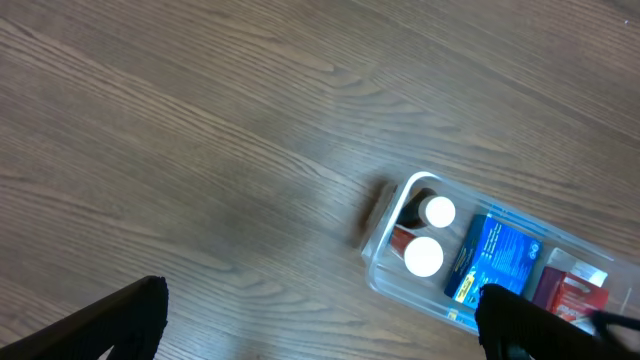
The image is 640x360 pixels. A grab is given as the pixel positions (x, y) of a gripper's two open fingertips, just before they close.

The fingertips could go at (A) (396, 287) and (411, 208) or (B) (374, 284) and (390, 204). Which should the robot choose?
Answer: A

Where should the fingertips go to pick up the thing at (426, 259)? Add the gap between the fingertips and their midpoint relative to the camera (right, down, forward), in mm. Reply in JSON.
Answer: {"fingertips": [[396, 274], [425, 224]], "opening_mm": 55, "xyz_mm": [85, 65, 309]}

